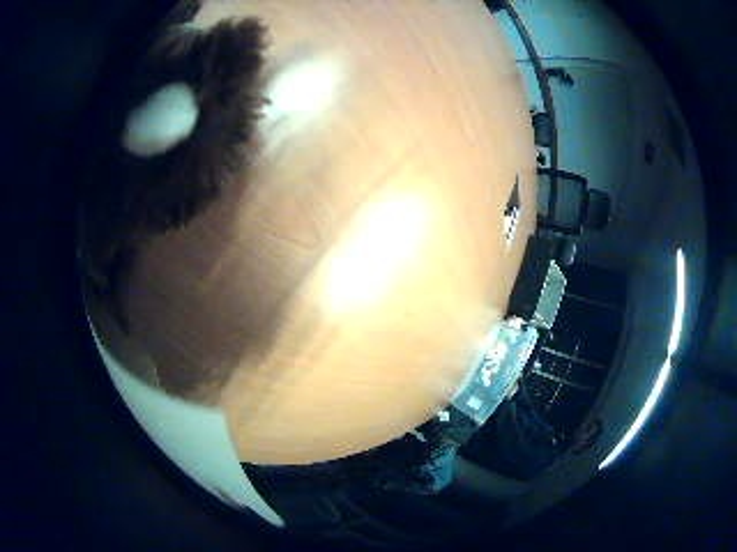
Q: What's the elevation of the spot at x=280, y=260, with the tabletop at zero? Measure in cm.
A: 0.0
